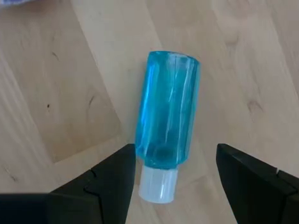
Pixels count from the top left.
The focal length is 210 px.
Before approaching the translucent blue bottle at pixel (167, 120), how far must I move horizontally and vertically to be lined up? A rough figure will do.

0 centimeters to the left, 1 centimeter up.

